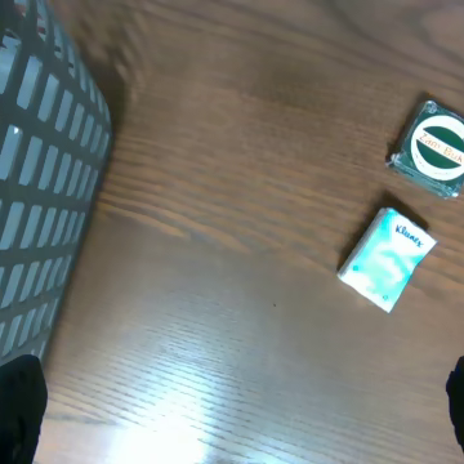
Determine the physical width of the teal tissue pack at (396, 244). 0.049 meters
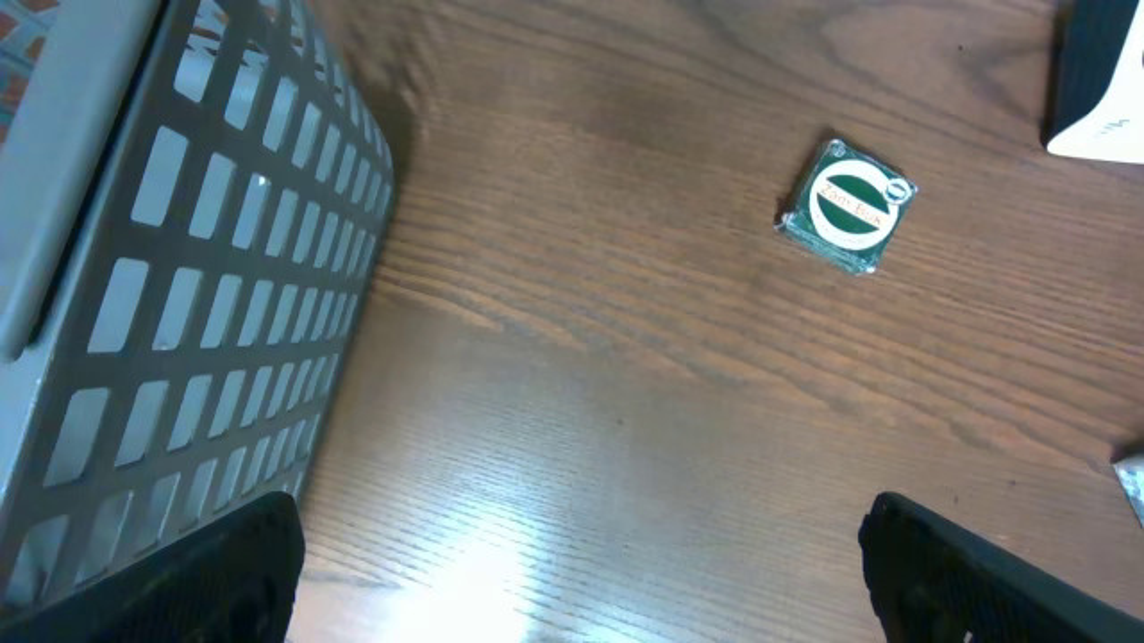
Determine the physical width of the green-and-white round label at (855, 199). 0.056 meters
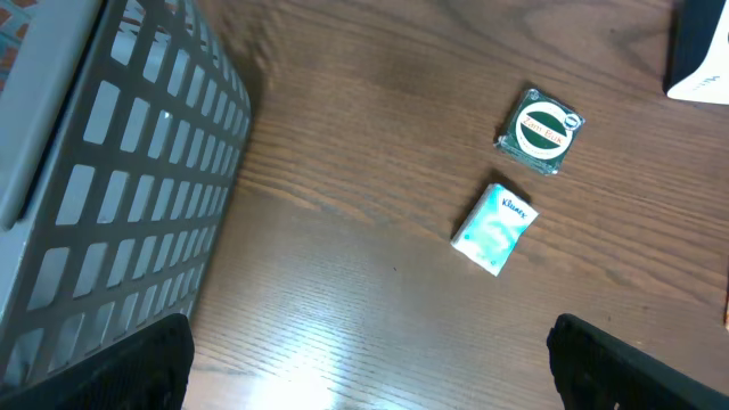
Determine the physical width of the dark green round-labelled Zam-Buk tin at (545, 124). 0.063 meters
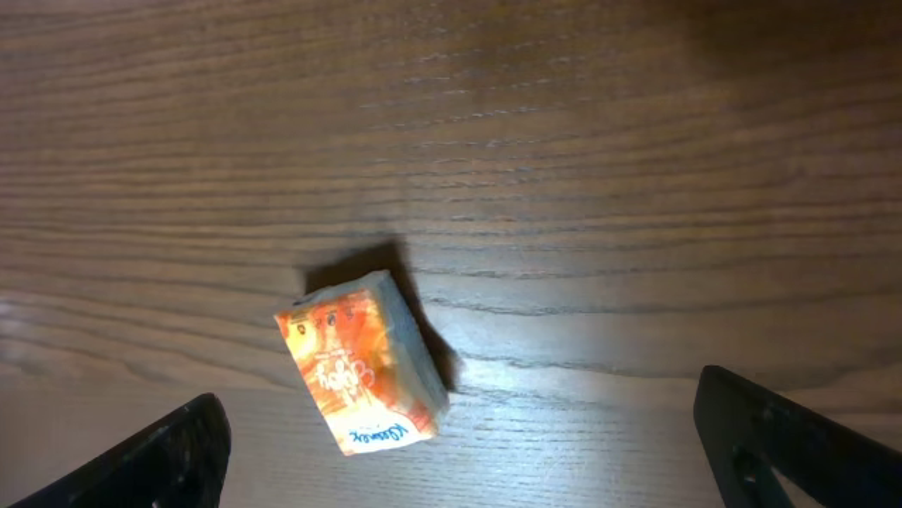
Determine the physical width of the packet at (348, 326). 0.054 meters
